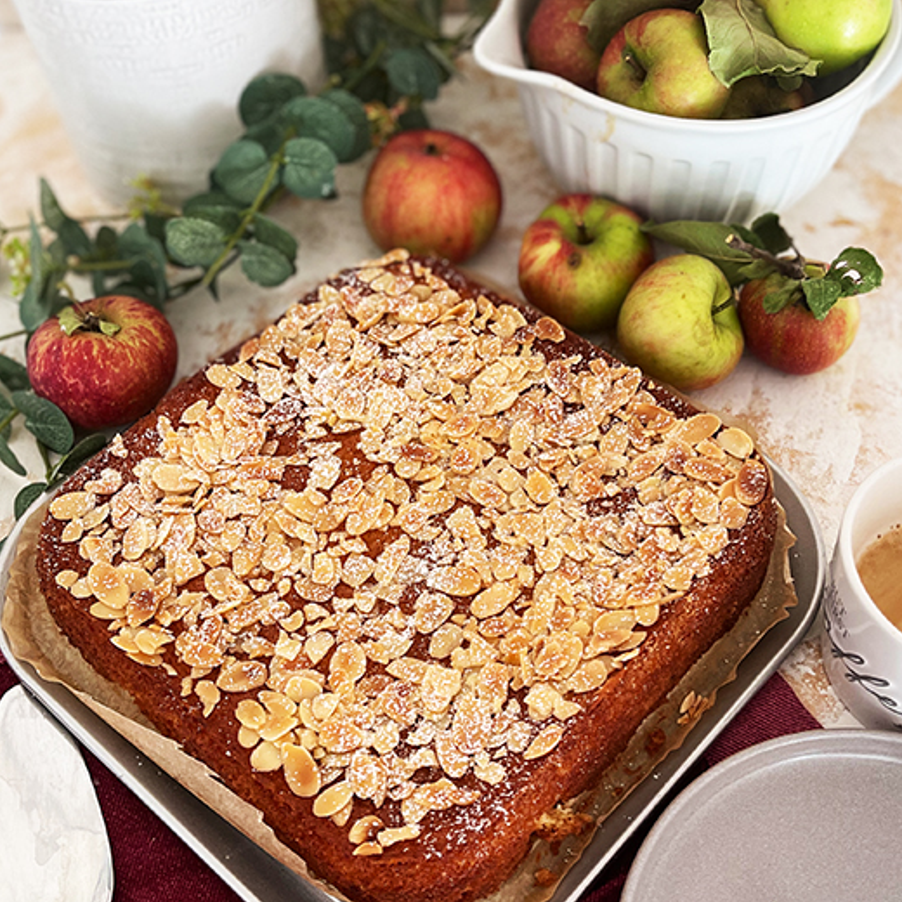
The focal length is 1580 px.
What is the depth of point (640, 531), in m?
0.635
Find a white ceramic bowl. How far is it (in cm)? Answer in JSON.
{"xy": [699, 148], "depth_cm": 73.0}
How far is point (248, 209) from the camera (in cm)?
79.8
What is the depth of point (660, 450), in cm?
65.6
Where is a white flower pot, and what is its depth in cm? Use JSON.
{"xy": [167, 65], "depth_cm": 77.2}
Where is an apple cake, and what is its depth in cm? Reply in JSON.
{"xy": [410, 575], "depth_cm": 62.9}
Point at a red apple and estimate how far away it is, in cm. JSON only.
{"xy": [103, 359], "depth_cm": 71.5}
